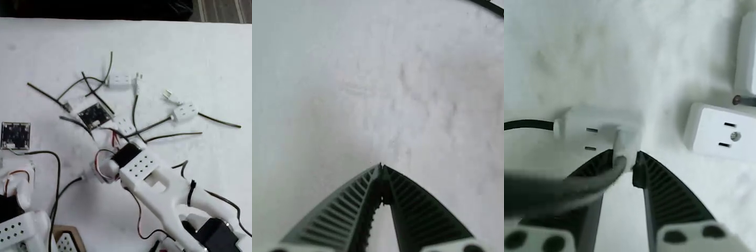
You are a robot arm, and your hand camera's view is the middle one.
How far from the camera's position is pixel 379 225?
0.525 feet

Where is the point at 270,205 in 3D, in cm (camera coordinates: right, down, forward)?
(-7.9, 5.9, 18.7)

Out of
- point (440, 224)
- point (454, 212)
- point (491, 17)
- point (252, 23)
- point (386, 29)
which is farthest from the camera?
point (252, 23)

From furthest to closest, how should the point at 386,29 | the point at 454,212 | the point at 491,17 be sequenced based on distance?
the point at 386,29 > the point at 491,17 > the point at 454,212

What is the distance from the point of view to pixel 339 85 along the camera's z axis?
0.635 feet

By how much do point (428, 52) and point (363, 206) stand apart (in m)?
0.125

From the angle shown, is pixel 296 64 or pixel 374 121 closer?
pixel 374 121

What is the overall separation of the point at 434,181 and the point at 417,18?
0.124 m

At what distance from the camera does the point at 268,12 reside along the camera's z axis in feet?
0.766

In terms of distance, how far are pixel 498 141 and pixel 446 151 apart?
0.032 metres

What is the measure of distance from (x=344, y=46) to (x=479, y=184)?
0.145 meters

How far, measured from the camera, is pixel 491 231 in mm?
141

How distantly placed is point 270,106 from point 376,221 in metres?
0.127

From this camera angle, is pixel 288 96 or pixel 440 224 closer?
pixel 440 224

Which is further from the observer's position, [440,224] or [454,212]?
[454,212]

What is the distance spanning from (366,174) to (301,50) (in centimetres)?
14.0

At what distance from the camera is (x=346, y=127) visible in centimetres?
18.3

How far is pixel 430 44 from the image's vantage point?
17.9 cm

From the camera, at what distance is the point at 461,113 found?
16.1cm

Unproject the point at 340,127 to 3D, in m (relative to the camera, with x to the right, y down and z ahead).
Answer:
(-0.028, 0.001, 0.185)

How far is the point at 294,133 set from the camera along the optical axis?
196 millimetres

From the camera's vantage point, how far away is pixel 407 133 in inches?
6.64

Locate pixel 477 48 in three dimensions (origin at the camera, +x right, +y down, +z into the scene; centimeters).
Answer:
(6.9, -5.5, 16.8)
